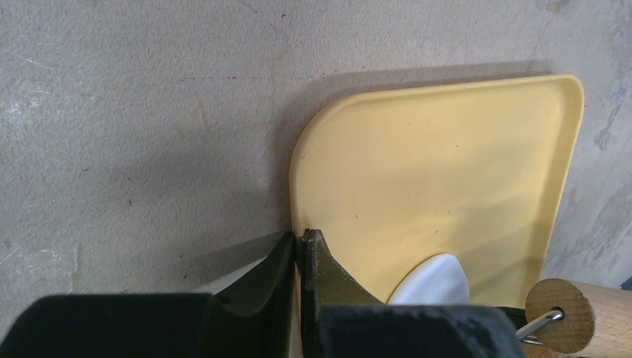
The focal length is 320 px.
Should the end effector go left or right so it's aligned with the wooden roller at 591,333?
right
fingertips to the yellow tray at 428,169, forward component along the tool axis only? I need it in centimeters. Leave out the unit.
4.5
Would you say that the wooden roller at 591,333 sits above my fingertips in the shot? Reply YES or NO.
NO
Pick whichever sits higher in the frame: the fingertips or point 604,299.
the fingertips
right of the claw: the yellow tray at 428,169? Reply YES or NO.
YES
